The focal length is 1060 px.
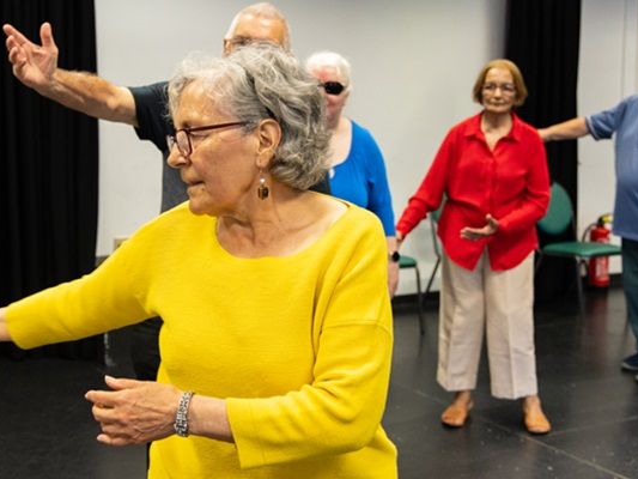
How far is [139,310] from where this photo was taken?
1.82 meters

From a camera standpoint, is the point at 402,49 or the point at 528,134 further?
the point at 402,49

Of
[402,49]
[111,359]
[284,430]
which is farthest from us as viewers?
[402,49]

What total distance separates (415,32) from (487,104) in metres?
2.96

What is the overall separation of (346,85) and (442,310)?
4.47 ft

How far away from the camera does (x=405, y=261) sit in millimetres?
6516

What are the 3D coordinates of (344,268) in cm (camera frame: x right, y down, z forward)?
(4, 4, 162)

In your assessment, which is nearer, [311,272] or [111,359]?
[311,272]

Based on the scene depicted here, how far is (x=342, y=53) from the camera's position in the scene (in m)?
6.81

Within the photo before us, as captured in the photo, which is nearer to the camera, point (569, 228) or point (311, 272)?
point (311, 272)

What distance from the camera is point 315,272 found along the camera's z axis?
1.62 meters

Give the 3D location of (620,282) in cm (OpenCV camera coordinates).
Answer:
(231, 32, 818)

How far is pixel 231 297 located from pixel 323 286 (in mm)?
148

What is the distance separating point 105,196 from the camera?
601 centimetres

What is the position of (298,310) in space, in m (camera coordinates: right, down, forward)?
(-0.03, 0.11, 1.61)

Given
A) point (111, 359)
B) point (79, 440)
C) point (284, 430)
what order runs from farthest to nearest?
point (111, 359)
point (79, 440)
point (284, 430)

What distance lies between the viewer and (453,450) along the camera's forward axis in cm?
418

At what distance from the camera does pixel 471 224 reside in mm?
4302

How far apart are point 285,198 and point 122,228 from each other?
14.8 ft

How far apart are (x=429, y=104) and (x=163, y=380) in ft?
18.6

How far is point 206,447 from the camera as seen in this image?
1695mm

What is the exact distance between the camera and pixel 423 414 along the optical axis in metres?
4.66

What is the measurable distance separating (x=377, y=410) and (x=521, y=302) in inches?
110
